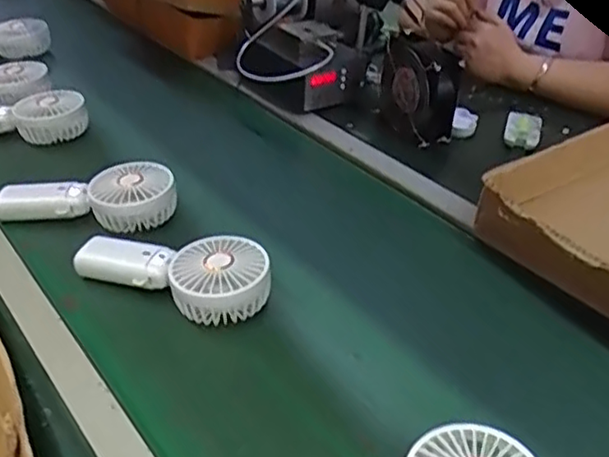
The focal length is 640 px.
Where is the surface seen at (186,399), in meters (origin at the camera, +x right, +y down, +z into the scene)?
(-0.100, 0.145, 0.546)

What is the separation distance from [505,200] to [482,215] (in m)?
0.035

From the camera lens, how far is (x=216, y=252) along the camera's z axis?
576mm

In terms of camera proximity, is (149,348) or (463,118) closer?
(149,348)

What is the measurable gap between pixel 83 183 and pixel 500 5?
796 mm

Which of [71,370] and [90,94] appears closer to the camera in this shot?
[71,370]

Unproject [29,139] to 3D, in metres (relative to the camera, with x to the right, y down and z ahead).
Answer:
(-0.342, -0.111, 0.801)

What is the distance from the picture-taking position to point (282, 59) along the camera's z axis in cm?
93.3

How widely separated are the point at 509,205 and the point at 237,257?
275 millimetres

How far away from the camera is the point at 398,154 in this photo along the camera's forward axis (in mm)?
908

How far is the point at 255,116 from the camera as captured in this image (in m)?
0.915

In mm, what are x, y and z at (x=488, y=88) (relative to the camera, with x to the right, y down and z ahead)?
(294, -224, 1026)

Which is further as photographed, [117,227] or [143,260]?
[117,227]

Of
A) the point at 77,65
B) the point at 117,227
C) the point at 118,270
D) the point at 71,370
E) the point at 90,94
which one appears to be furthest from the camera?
the point at 77,65

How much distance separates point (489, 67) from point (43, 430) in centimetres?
82.6

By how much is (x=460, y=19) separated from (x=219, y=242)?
613 mm

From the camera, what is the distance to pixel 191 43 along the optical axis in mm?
1066

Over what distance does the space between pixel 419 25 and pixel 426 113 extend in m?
0.222

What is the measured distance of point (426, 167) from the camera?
0.886 metres

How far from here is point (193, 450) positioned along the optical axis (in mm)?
526

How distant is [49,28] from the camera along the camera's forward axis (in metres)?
1.106

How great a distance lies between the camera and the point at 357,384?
20.90 inches

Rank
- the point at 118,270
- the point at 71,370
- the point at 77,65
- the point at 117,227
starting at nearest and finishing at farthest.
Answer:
the point at 71,370, the point at 118,270, the point at 117,227, the point at 77,65
